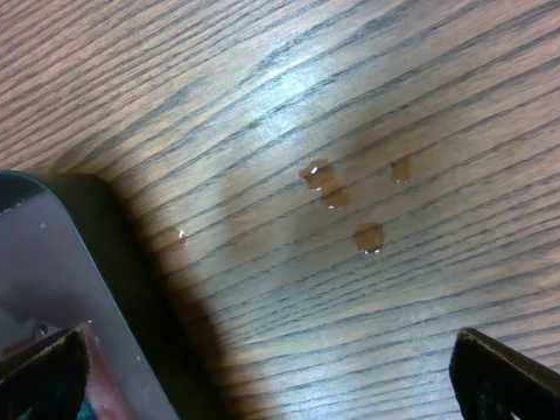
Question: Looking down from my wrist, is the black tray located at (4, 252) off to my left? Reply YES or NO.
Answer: YES.

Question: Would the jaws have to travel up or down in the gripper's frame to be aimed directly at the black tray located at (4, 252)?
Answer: Down.

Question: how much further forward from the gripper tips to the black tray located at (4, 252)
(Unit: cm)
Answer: 9.0 centimeters.

